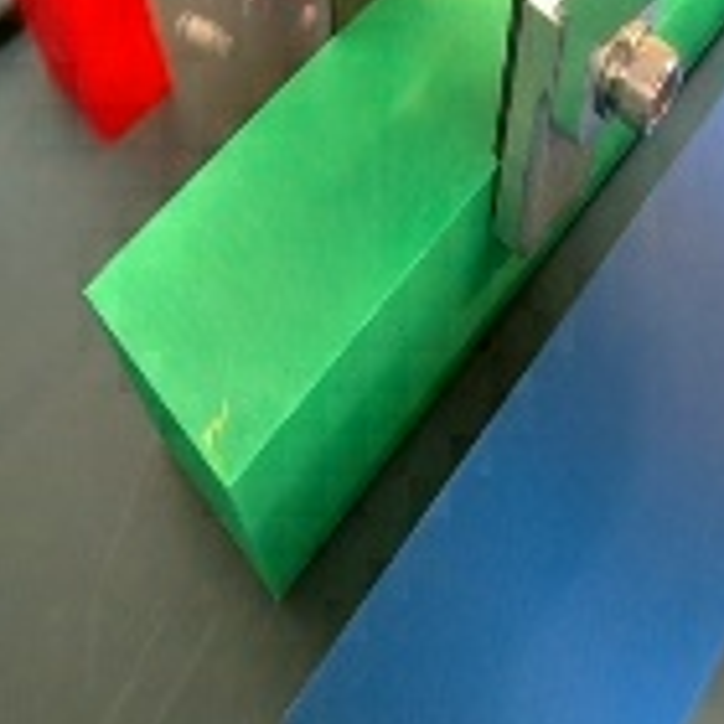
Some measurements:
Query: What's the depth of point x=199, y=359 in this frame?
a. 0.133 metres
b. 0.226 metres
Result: a
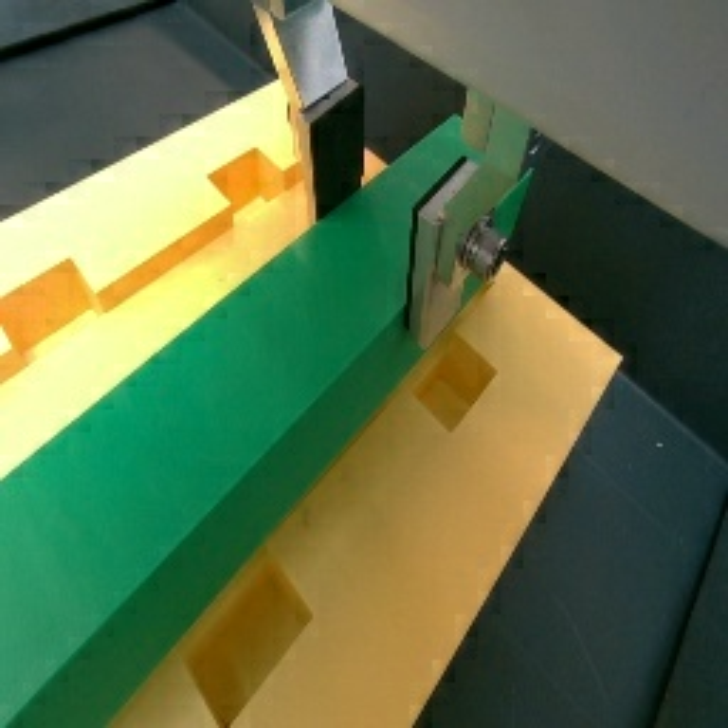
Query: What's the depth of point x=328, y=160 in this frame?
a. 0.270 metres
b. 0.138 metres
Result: b
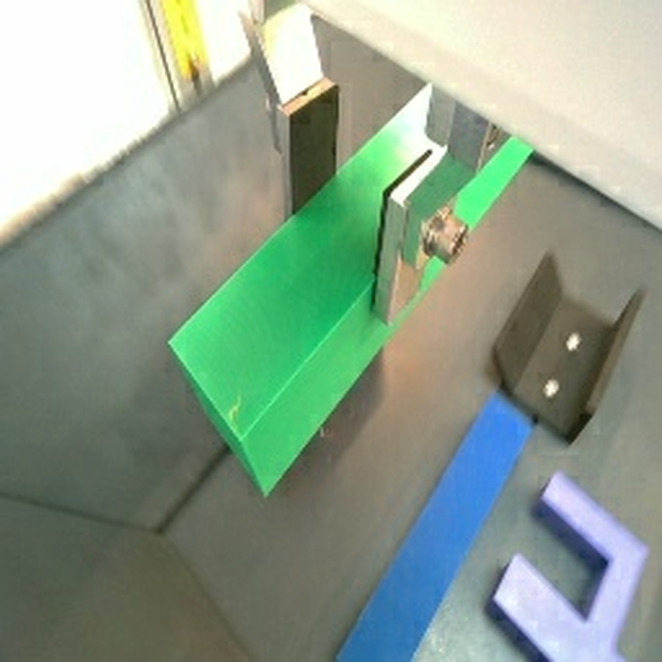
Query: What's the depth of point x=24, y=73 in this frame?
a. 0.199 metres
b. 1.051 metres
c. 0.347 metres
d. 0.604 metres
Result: c
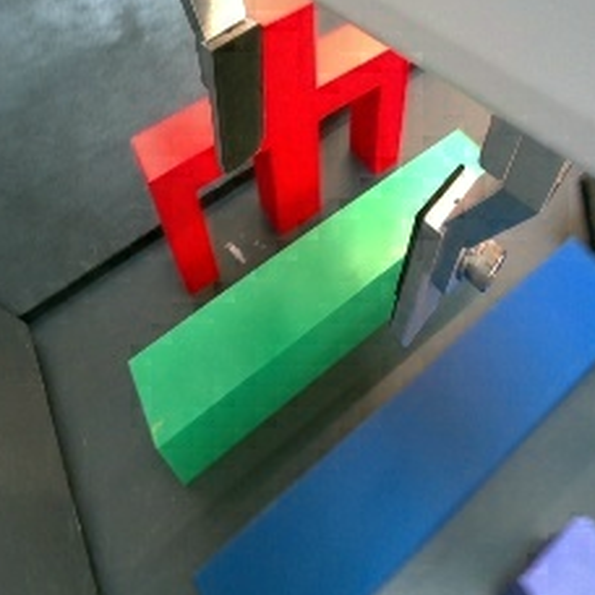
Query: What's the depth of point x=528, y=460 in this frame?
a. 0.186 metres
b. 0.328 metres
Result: a
